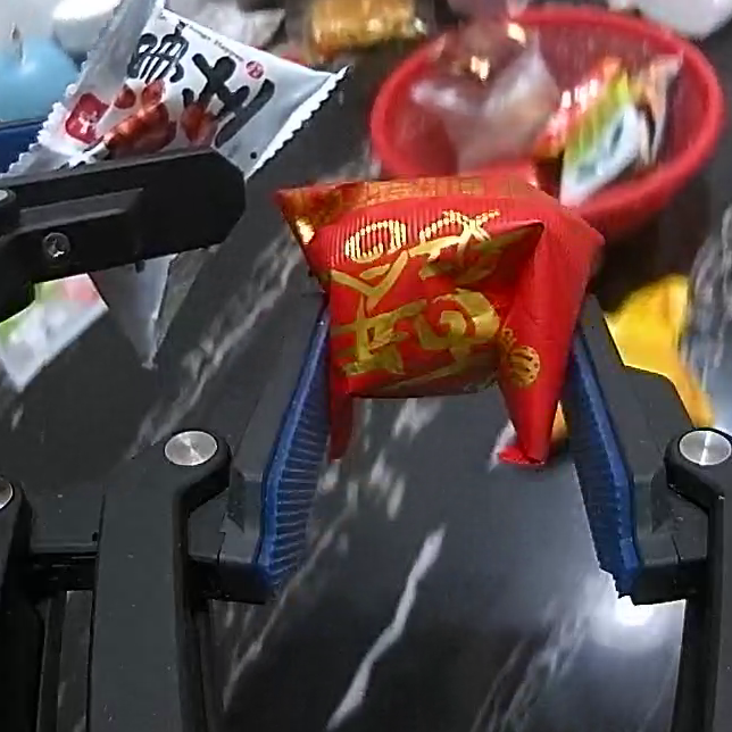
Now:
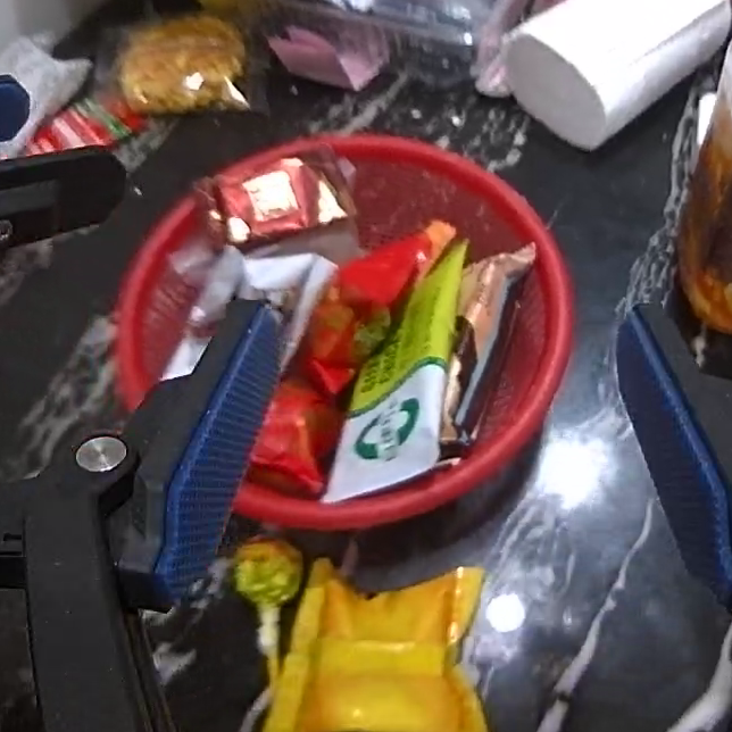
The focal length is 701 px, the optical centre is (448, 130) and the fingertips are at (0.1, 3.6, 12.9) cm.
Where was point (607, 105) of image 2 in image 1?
out of view
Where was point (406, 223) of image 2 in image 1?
[585, 60]
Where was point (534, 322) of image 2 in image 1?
[693, 103]
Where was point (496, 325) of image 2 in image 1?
[665, 106]
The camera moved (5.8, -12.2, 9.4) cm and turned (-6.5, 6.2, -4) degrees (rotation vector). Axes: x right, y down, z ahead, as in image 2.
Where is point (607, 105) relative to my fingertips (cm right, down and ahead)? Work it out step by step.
In image 1: out of view, so can't triangulate
Estimated depth ≈ 36.2 cm
Right of the camera ≈ 8.4 cm
Down from the camera ≈ -1.3 cm
Offset = (right, down, depth) − fingertips = (8.4, -1.3, 36.2) − (0.1, 3.6, 12.9) = (8.3, -4.9, 23.3) cm
Between the fingers? no
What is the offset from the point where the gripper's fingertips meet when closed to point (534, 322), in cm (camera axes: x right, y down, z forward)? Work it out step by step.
In image 1: (693, 103)
Lens distortion: small
Without the rotation = (693, 103) rotated by (6.5, -6.2, 4) degrees = (616, 39)
Disparity in y = 39 − 322 = -283 px
Pixels from centre = 39 − 130 = -91 px
Depth = (focal length × move down − pixels from centre × move ahead) / disparity = (701 × (-12.2) − (-91) × 9.4) / (-283) = (-8552.2 − (-855.4)) / (-283) = -7696.8 / (-283) = 27.2 cm
Right of the camera ≈ 3.5 cm
Down from the camera ≈ 7.7 cm
Offset = (right, down, depth) − fingertips = (3.5, 7.7, 27.2) − (0.1, 3.6, 12.9) = (3.4, 4.1, 14.3) cm
Between the fingers? no
